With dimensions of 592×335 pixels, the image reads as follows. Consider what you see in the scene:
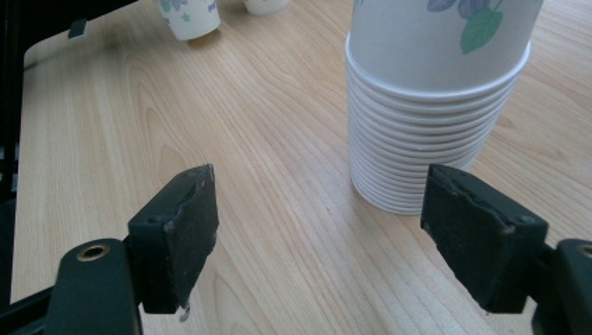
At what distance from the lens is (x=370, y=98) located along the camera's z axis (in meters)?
0.128

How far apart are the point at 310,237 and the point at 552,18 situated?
0.295 metres

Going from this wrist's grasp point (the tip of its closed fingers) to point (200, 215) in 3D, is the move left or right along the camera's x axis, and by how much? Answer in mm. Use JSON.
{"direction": "left", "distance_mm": 35}

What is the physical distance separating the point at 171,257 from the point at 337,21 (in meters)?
0.323

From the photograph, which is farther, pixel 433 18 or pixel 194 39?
pixel 194 39

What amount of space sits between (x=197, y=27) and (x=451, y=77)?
0.959 ft

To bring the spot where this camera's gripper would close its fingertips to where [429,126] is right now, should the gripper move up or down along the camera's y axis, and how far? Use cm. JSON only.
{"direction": "up", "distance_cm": 2.3}

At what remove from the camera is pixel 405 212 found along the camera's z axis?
0.184 meters

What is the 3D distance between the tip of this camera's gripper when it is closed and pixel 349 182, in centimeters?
9.9

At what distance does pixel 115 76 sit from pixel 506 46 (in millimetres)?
364

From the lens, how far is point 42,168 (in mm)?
267

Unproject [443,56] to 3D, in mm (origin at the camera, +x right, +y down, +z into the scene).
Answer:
(49, -37, 101)

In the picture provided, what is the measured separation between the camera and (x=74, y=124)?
0.972 ft

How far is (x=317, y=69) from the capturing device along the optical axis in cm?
28.4

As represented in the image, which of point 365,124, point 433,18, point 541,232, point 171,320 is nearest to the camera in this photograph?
point 541,232

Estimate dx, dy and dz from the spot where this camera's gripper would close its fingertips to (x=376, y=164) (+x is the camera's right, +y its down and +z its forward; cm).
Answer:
(3.3, -0.8, 4.6)

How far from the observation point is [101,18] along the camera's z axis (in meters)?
0.430

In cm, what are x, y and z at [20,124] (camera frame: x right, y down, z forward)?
(-29.6, -4.5, 32.4)

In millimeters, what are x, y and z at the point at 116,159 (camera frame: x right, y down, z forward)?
(-152, -6, 257)

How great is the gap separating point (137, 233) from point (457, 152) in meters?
0.132

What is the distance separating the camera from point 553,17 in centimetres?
27.2

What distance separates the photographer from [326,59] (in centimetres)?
29.0

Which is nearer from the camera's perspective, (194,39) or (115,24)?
(194,39)

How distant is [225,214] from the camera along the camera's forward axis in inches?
8.19

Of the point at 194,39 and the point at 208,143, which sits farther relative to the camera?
the point at 194,39

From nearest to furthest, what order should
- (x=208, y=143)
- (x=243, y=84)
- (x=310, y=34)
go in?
(x=208, y=143), (x=243, y=84), (x=310, y=34)

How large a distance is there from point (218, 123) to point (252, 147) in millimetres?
45
